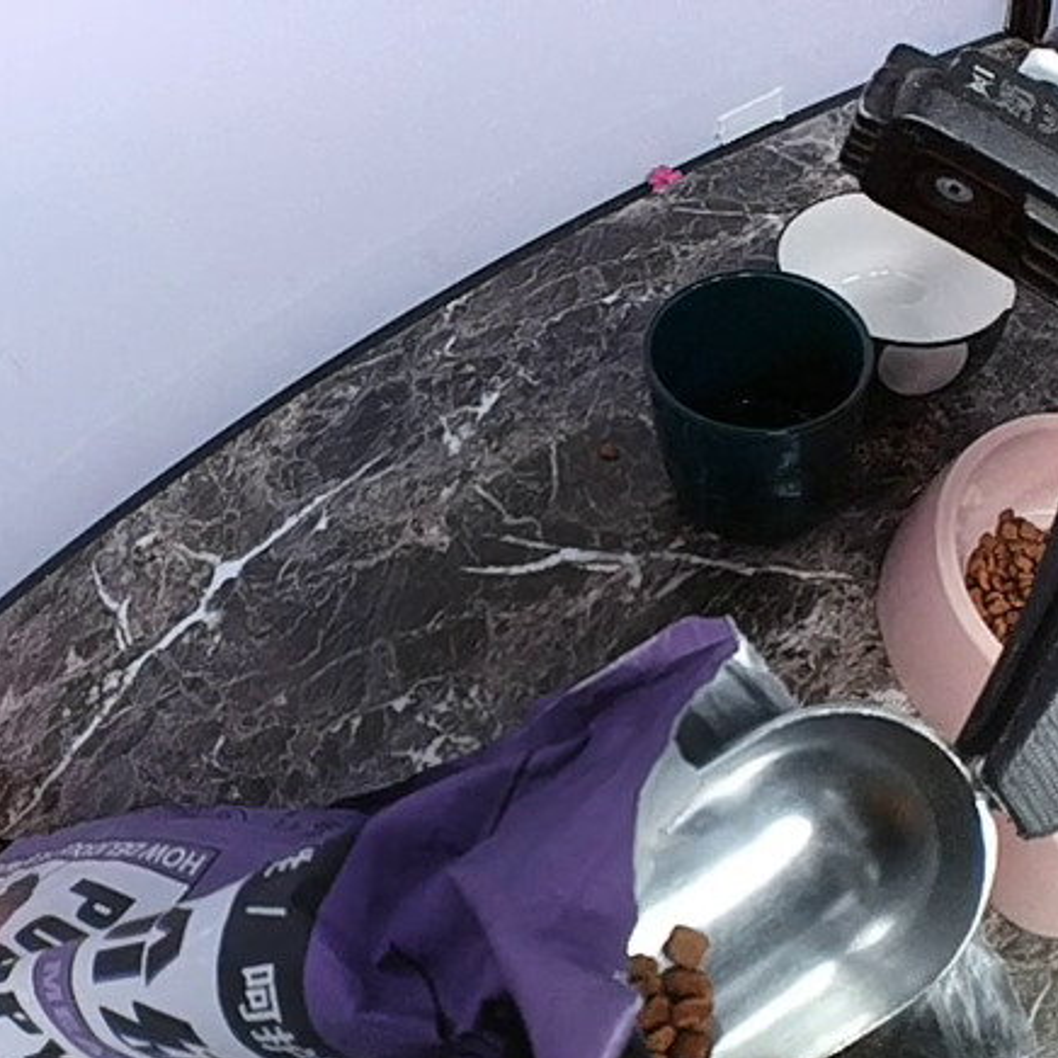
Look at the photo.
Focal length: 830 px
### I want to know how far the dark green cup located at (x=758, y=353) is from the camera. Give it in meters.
0.350

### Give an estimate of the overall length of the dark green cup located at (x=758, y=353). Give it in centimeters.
11.2

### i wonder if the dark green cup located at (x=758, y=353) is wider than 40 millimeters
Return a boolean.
True

